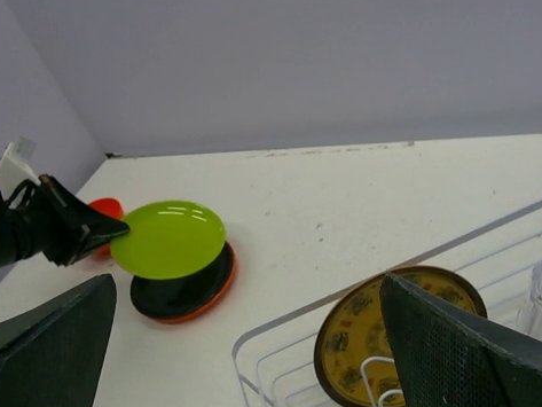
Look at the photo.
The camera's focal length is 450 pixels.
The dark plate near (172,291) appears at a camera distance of 58.4 cm.
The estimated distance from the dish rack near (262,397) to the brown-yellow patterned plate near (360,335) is 14.3 cm.
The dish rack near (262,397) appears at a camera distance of 45.4 cm.
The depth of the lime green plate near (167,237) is 60.5 cm.
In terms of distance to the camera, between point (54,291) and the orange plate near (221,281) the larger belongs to point (54,291).
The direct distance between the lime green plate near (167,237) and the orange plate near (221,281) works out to 10.0 cm.
